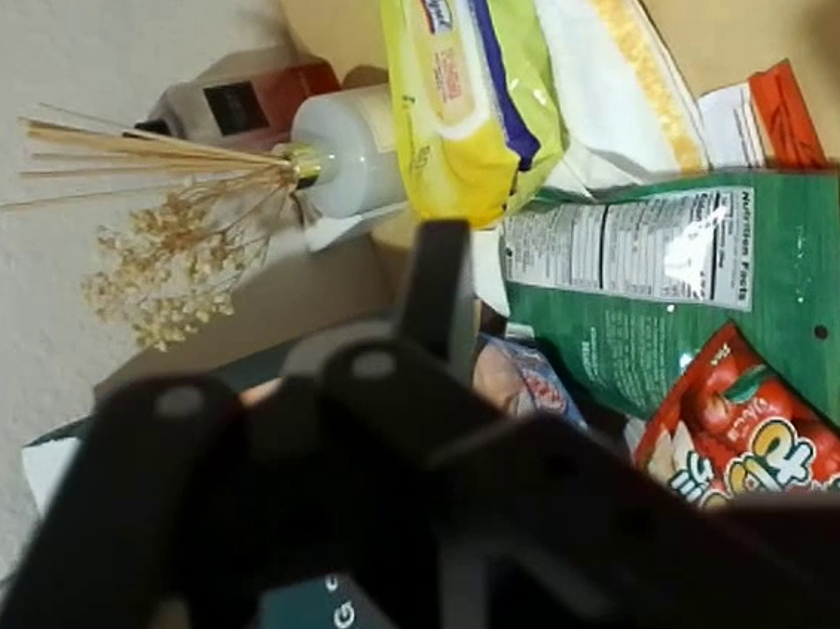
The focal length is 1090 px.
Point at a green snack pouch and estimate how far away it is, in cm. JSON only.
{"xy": [665, 259], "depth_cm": 53.6}
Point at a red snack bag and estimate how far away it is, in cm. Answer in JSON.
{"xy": [738, 442], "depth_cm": 50.8}
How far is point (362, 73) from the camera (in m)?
0.739
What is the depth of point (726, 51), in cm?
53.2
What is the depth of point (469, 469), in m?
0.091
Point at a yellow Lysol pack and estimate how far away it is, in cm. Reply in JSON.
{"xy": [475, 95], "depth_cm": 59.5}
